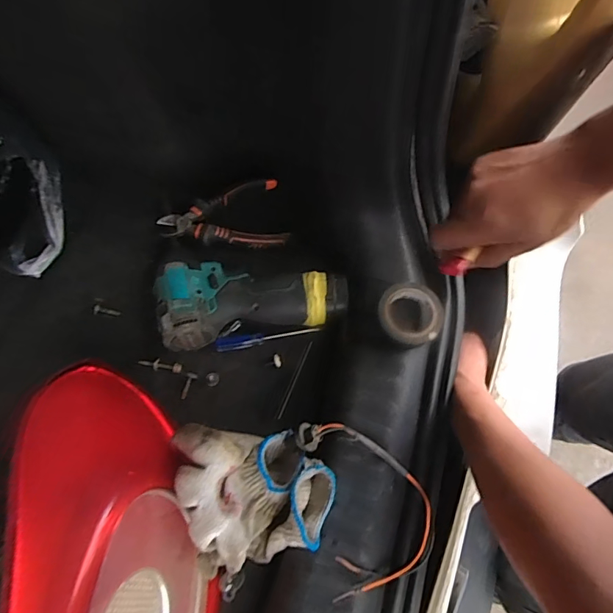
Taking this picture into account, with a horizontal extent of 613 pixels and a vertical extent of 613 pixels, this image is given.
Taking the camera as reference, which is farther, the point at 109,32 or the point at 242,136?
the point at 242,136

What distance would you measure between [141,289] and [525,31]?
1.501 ft

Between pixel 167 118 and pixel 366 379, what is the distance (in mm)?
368

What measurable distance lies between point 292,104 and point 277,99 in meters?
0.02

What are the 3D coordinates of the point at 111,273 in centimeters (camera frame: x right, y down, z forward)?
(-23.5, -4.0, 52.8)

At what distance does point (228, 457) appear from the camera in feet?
1.25

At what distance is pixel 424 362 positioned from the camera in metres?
0.43

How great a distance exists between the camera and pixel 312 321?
1.565ft

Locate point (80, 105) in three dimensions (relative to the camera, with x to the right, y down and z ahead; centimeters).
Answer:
(-24.3, -21.6, 47.1)

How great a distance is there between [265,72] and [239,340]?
293 millimetres

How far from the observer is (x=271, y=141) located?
21.01 inches

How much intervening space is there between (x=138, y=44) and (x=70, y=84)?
0.08 meters

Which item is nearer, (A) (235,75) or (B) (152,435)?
(B) (152,435)

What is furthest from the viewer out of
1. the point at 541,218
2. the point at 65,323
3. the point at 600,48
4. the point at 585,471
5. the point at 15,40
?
the point at 585,471

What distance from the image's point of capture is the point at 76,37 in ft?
1.39

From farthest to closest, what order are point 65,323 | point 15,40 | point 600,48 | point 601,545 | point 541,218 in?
point 65,323
point 15,40
point 600,48
point 541,218
point 601,545

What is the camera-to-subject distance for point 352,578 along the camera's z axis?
1.195 ft

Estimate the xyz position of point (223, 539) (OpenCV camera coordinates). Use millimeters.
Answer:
(-67, 187, 353)

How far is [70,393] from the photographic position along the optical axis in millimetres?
377

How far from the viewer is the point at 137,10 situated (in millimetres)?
417

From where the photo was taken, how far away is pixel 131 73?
462 millimetres

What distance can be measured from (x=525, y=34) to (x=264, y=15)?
23.8 cm

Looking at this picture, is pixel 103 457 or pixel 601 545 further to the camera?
pixel 103 457
